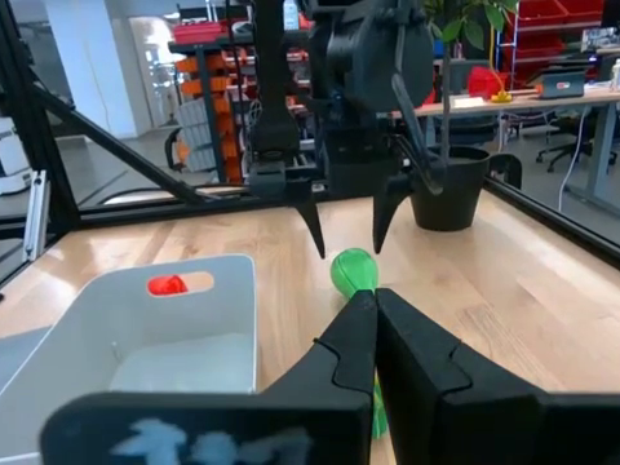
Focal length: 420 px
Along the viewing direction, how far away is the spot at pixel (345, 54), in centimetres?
28.6 centimetres
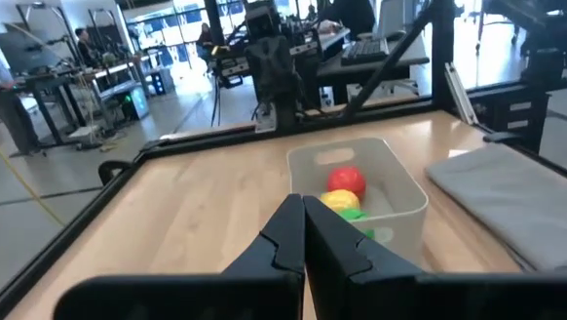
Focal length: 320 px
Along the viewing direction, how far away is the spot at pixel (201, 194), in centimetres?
56.4 centimetres
